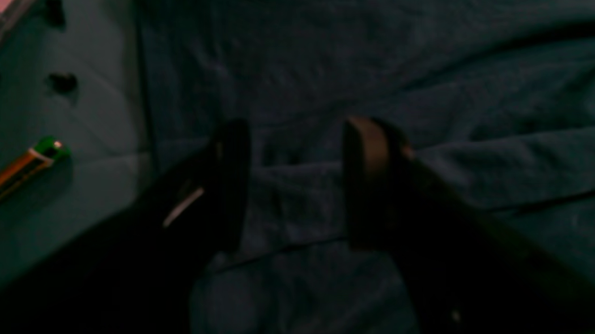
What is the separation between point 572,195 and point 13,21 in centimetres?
37.0

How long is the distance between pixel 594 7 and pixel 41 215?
0.40 m

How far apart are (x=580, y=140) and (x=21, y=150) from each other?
35.4cm

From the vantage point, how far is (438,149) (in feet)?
0.65

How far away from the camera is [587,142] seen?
0.652 ft

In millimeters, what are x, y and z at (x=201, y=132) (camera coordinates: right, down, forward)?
(-59, -21, 191)

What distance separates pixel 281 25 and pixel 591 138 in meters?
0.22

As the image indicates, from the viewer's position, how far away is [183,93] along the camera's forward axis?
0.635 ft

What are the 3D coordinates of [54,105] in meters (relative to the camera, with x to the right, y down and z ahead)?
(-0.147, -0.037, 0.190)

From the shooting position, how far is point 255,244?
18.4 cm

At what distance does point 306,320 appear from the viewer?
0.18 m

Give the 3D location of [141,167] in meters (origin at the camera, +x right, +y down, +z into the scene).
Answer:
(-0.093, 0.000, 0.188)

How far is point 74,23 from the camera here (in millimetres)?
196

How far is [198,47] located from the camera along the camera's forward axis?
198mm

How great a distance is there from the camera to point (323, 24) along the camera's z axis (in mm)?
204

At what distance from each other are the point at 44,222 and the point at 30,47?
108 millimetres

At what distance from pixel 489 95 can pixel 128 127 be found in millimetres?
234

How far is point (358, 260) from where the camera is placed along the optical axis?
18.5 centimetres
